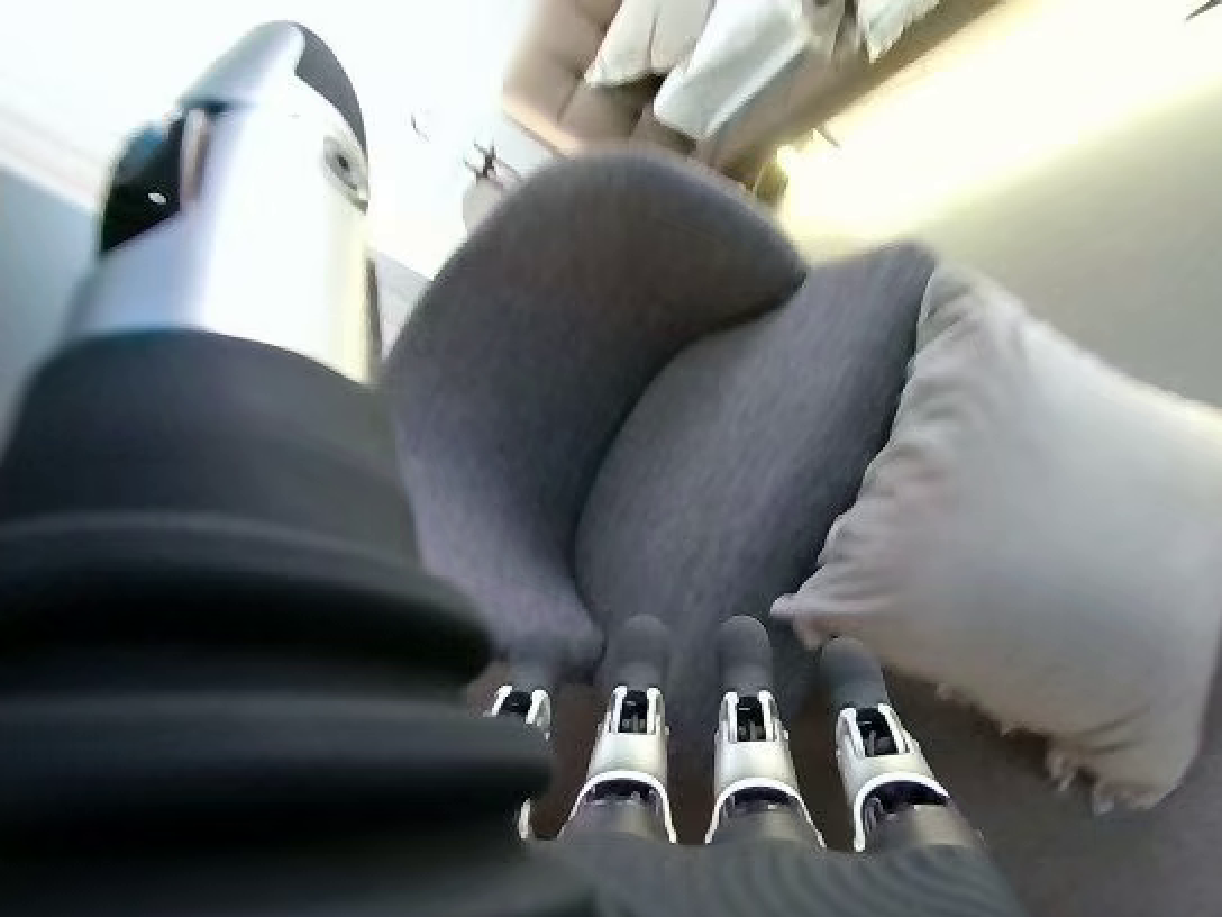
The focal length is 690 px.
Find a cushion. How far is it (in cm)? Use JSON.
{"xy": [1036, 551], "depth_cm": 61.0}
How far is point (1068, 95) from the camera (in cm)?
112.9
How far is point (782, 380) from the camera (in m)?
0.773
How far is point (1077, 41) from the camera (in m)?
1.159
